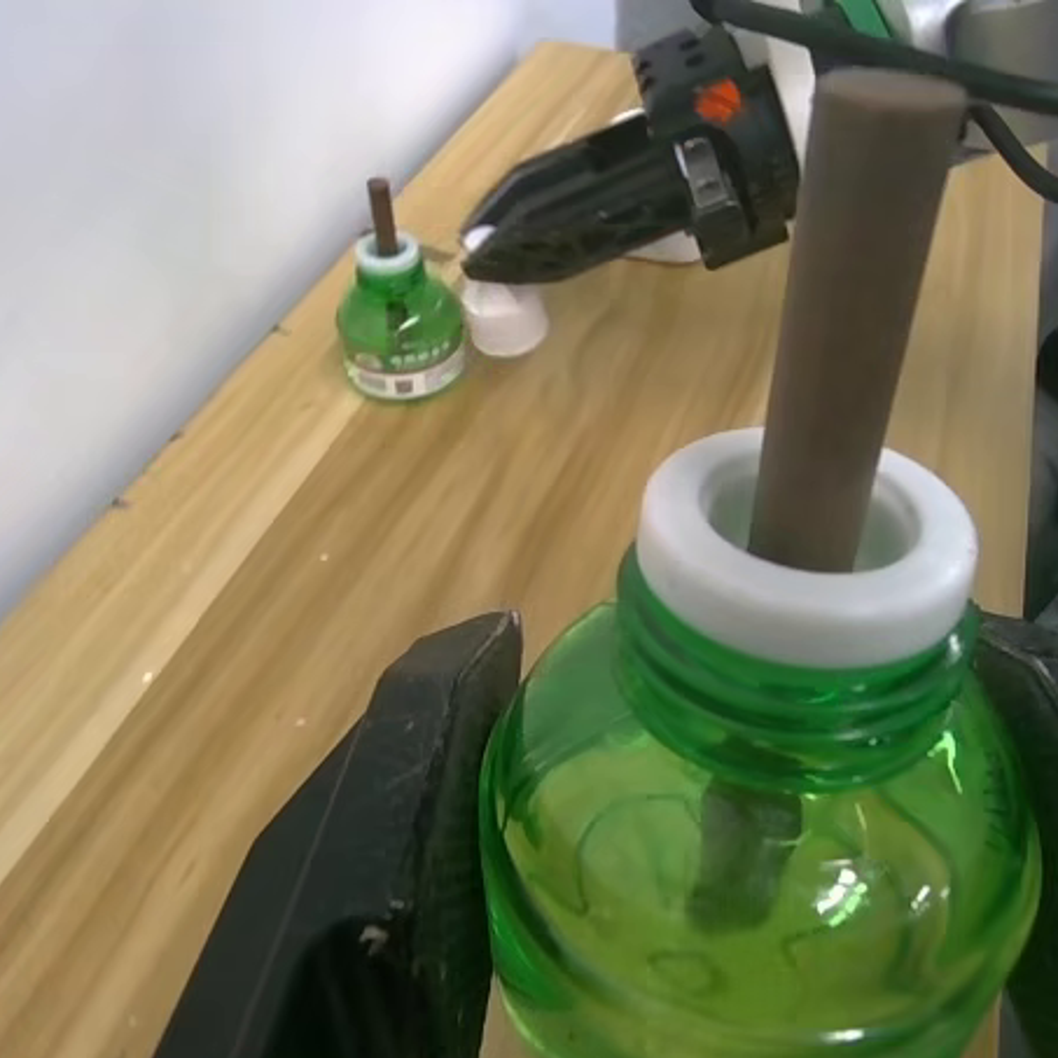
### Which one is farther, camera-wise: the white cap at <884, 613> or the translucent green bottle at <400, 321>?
The translucent green bottle

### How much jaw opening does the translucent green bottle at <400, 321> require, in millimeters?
43 millimeters

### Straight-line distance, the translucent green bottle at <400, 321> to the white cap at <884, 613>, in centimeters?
29.2 centimeters

